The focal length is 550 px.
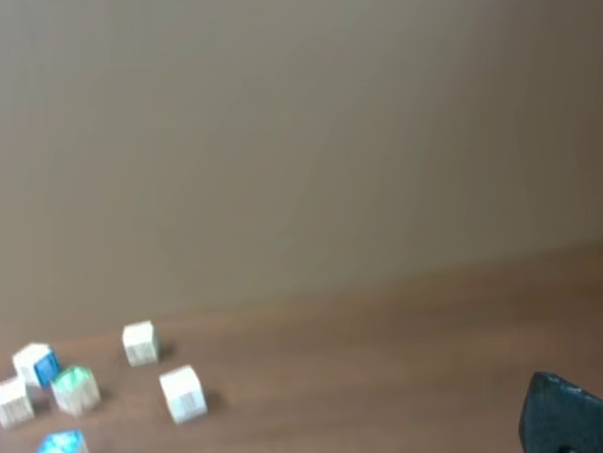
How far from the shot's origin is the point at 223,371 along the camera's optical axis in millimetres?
538

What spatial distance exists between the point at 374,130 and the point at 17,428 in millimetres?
465

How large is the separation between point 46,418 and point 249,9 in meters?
0.450

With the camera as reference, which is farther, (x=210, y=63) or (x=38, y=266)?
(x=38, y=266)

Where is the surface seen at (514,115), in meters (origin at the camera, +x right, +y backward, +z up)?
(0.231, -0.611, 0.122)

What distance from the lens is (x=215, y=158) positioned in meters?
0.601

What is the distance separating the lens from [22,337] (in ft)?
2.160

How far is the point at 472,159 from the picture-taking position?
2.049 ft

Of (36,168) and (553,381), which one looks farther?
(36,168)

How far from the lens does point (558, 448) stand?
0.292 ft

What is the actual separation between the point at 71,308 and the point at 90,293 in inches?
1.26

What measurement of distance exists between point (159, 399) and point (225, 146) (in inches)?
10.59

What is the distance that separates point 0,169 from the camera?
0.587m

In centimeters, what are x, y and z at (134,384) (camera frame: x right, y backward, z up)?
(-16.7, -54.1, -15.7)

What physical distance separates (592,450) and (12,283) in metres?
0.675

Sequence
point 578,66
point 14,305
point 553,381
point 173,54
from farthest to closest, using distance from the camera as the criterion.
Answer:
point 14,305 → point 578,66 → point 173,54 → point 553,381

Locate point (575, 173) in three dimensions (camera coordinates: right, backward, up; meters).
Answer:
(0.307, -0.640, 0.061)

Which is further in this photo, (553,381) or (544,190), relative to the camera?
(544,190)

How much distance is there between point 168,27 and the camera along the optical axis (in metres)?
0.551

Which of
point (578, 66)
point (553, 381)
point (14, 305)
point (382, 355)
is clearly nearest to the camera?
point (553, 381)

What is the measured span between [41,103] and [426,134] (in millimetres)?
422

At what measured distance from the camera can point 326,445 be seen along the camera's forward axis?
1.395ft

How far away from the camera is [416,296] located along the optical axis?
2.012 feet
